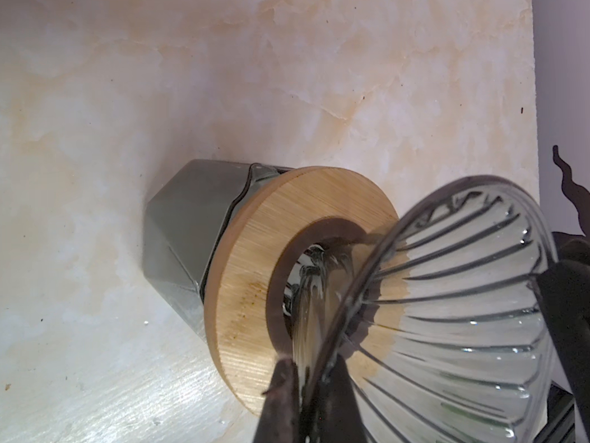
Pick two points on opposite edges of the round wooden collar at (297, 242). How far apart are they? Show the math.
True size ≈ 8.5 cm
Edges: (213, 361), (349, 170)
Size in pixels = √((349 - 213)² + (361 - 170)²) = 234 px
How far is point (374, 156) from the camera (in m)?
0.317
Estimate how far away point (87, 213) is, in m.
0.200
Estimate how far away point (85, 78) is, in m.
0.197
